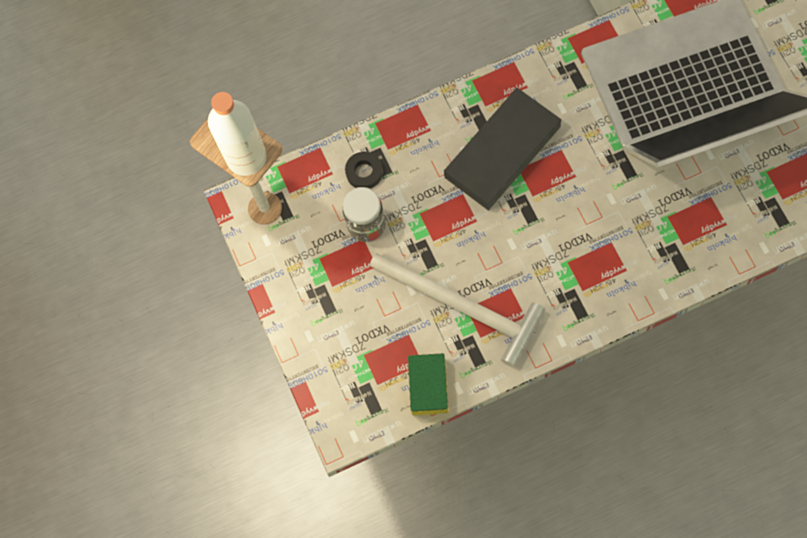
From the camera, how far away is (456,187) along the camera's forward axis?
232.0 centimetres

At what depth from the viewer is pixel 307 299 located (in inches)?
89.58

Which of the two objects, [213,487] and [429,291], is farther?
[213,487]

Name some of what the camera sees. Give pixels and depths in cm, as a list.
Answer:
- hammer [469,308]: 222.6 cm
- laptop [690,83]: 234.0 cm

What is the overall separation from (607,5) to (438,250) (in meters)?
1.120

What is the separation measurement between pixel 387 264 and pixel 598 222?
1.201ft

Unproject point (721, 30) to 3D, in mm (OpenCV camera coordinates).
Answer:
(560, -420, 2369)

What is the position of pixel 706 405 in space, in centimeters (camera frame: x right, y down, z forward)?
(66.3, 29.9, 294.1)

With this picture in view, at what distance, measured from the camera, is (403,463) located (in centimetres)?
294.4

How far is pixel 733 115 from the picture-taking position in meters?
2.264

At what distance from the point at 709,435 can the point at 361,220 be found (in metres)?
1.112

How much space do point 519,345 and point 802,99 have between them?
61.9cm

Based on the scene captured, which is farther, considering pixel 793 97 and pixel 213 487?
pixel 213 487

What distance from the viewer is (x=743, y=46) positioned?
2356 mm

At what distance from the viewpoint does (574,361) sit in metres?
2.223

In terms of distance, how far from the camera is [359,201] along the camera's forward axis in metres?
2.220

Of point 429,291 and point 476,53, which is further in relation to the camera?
point 476,53

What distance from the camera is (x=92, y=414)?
3024mm
